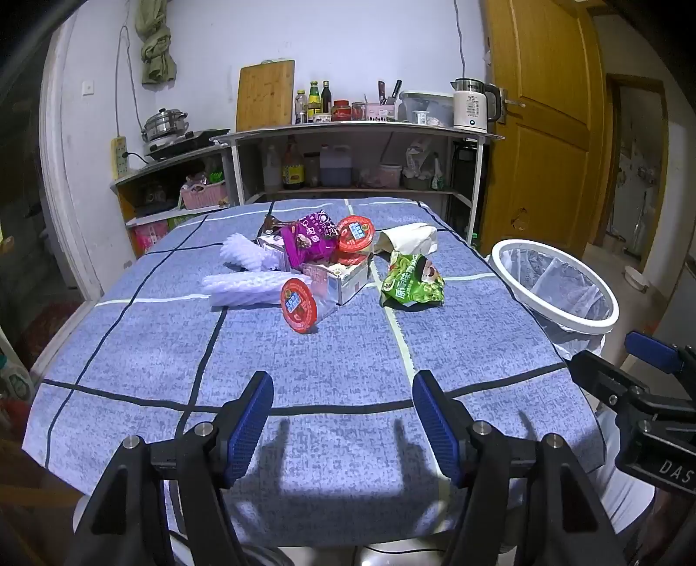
The red-lidded cup at (298, 305) and the kettle at (472, 107) differ in depth, and the closer of them is the red-lidded cup.
The blue checked cloth at (331, 348) and the cutting board at (266, 94) differ in depth, and the closer of them is the blue checked cloth.
The white paper bag at (407, 237) and the green snack bag at (413, 281) differ in depth, and the closer of them is the green snack bag.
The wooden door at (540, 126) and the small carton at (344, 281) differ in depth, and the closer of them is the small carton.
The point at (305, 496) and the point at (469, 306) differ in depth, and the closer of them is the point at (305, 496).
The point at (397, 153) and the purple wrapper at (311, 240) differ in depth, and the closer of them is the purple wrapper at (311, 240).
From the viewpoint of this photo, the point at (212, 178) is 0.95 m away.
